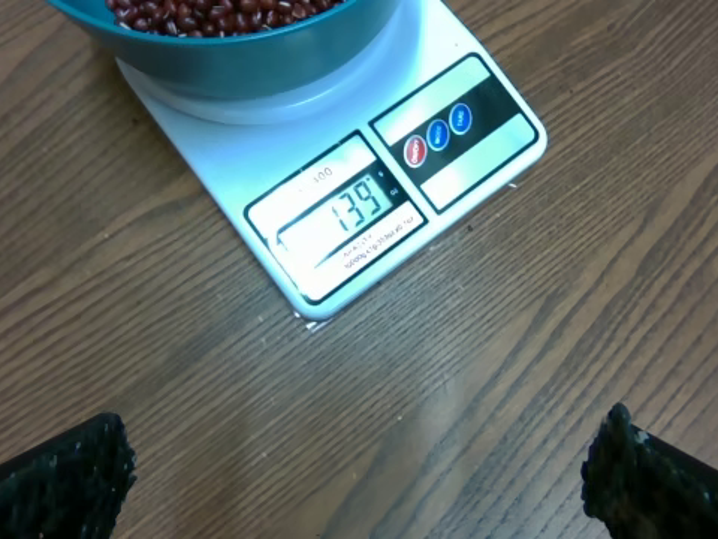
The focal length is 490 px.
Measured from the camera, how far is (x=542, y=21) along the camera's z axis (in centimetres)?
27.1

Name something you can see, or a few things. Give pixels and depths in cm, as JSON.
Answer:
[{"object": "display", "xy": [346, 211], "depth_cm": 22.6}]

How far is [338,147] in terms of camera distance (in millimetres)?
230

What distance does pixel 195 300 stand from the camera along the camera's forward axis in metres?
0.234

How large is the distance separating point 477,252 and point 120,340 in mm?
176

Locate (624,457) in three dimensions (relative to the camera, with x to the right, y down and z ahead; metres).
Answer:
(0.048, 0.034, 0.086)

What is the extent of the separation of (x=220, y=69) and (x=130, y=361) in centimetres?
13.8

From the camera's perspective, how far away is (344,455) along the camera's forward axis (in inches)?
8.63

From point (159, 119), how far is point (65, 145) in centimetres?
5.9

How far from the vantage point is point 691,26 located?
0.894ft

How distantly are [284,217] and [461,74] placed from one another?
113mm

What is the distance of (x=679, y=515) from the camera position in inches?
2.82

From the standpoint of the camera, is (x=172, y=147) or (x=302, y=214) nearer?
(x=302, y=214)

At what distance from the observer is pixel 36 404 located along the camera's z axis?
222 millimetres

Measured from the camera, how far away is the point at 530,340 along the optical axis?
0.760ft

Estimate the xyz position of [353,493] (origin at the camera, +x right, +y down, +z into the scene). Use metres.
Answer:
(-0.002, 0.100, 0.216)

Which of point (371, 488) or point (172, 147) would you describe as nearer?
point (371, 488)
